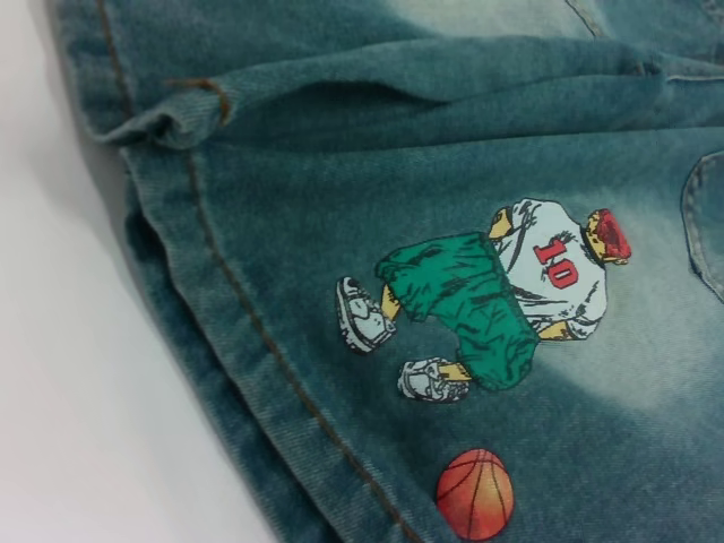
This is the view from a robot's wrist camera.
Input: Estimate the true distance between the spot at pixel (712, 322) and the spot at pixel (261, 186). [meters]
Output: Approximately 0.232m.
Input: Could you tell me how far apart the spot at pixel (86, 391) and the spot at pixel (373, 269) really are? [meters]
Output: Approximately 0.094m.
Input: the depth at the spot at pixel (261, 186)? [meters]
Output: Approximately 0.203m.
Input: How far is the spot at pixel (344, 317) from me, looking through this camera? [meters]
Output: Approximately 0.209m.
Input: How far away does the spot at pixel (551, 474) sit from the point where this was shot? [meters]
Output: Approximately 0.229m.
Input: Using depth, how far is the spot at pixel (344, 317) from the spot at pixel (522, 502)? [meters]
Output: Approximately 0.081m.
